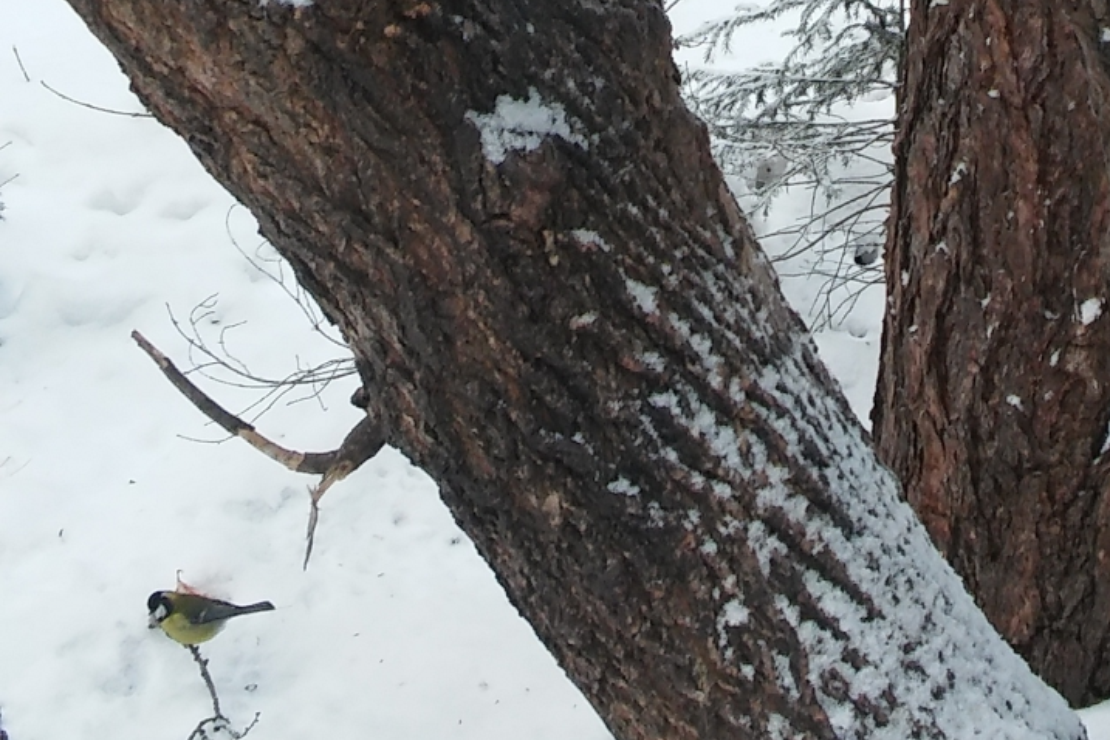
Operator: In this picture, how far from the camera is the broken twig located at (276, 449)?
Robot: 44.9 inches.
